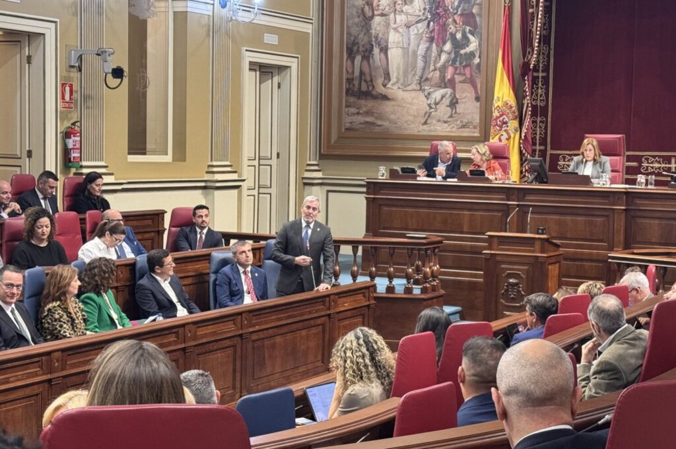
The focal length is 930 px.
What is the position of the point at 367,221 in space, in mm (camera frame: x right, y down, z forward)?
(311, -31, 9828)

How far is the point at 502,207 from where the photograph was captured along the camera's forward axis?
9195mm

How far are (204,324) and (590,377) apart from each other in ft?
8.67

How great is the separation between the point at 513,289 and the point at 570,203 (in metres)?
1.18

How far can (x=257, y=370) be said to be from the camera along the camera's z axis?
600 centimetres

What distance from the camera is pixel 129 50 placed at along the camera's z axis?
1055 cm

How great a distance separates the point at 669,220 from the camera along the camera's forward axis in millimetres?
8578

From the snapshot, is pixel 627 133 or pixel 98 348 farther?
pixel 627 133

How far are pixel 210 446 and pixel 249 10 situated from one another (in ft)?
33.4

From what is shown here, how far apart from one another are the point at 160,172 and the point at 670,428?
904 centimetres

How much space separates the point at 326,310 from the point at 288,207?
5.68 meters

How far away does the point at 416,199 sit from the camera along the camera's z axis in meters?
9.57

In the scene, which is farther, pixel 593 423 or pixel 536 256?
pixel 536 256

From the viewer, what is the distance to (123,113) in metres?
9.91

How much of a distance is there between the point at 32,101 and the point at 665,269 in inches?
241

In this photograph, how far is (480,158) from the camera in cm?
998

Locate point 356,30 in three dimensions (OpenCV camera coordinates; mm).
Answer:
(245, -2534, 12109)

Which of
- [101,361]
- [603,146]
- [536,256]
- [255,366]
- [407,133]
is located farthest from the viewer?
[407,133]

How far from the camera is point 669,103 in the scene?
11.1 metres

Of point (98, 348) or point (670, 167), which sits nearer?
point (98, 348)

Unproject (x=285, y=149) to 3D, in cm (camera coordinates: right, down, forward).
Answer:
(-69, -99, 1227)

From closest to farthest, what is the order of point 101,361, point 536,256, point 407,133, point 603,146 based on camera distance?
point 101,361 < point 536,256 < point 603,146 < point 407,133

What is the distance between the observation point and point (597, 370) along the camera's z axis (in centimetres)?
350
